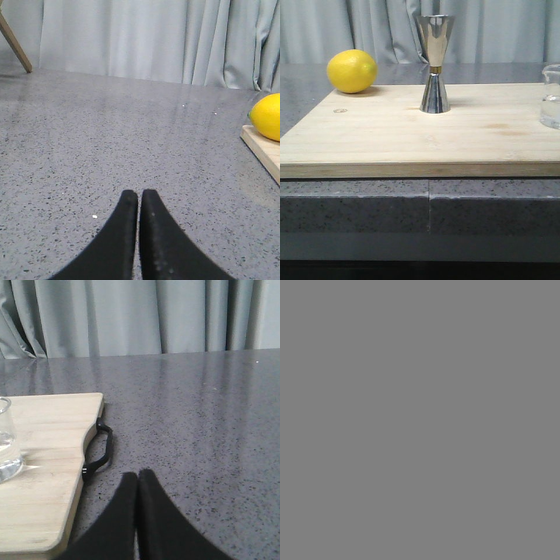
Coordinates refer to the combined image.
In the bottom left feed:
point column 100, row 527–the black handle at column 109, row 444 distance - 0.231 m
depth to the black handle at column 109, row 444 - 0.306 m
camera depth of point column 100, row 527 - 0.076 m
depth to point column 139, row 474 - 0.111 m
